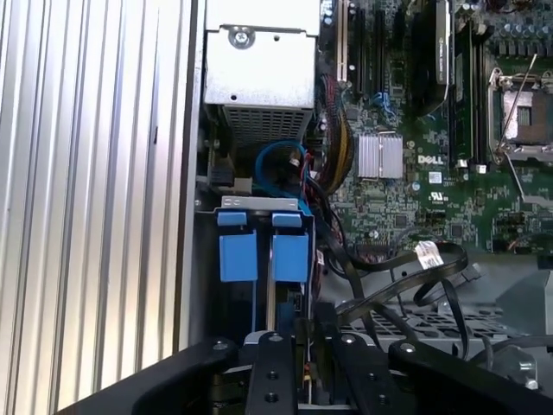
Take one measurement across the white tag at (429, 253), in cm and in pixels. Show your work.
True span ≈ 1.4 cm
Edges: (417, 259), (438, 249)
Apparent span = sqrt((438 - 417)^2 + (259 - 249)^2) = 23 px
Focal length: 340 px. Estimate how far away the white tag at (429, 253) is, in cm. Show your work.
Distance from the camera = focal length * true span / apparent span = 340 * 1.4 / 23 = 20.7 cm
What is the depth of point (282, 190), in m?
0.26
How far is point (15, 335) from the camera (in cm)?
33.3
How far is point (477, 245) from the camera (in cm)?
34.1
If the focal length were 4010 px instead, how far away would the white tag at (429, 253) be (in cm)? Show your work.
Distance from the camera = focal length * true span / apparent span = 4010 * 1.4 / 23 = 244.1 cm
